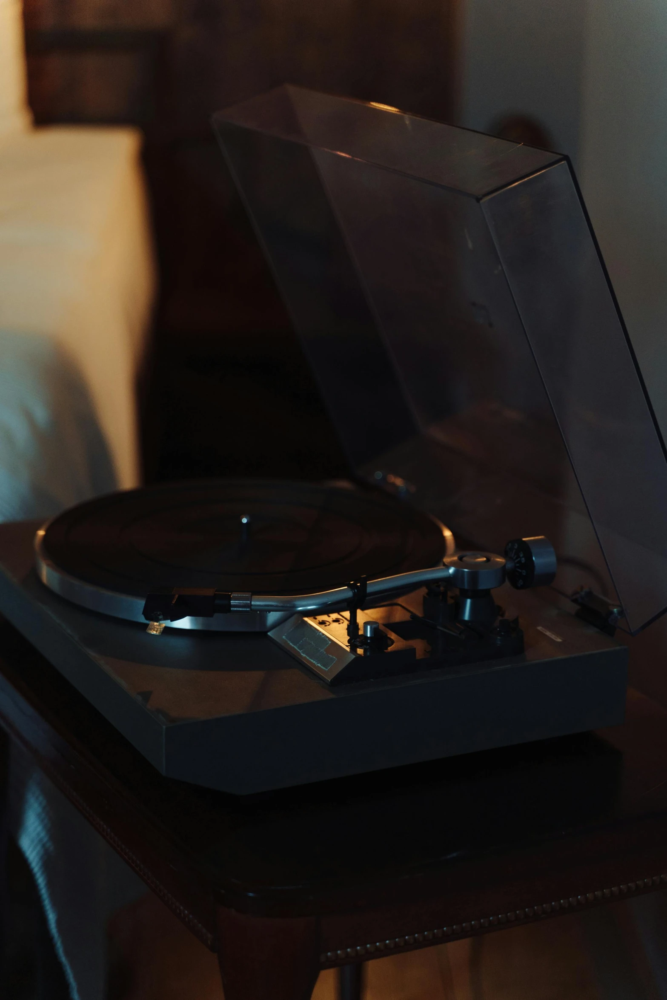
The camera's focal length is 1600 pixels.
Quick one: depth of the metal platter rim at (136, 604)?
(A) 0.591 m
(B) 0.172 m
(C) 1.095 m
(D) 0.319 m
C
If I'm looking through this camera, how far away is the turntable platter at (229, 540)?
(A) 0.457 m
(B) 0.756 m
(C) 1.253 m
C
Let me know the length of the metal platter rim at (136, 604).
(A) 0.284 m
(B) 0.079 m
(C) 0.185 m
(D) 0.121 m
A
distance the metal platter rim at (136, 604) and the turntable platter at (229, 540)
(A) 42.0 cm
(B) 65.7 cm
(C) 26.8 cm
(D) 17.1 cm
D
